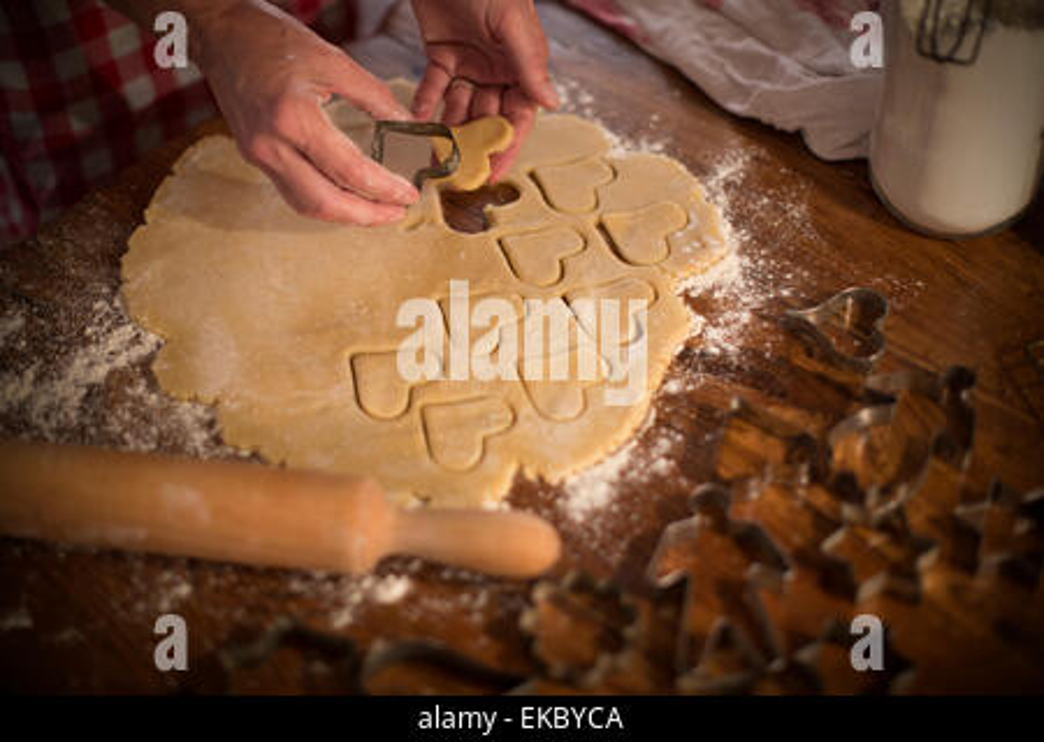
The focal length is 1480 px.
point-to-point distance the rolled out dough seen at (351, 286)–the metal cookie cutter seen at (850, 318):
288 mm
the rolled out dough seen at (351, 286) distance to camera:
853 mm
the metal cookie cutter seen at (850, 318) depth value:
852 mm
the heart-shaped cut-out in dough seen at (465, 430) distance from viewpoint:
782 mm
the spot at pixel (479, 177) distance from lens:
904 mm
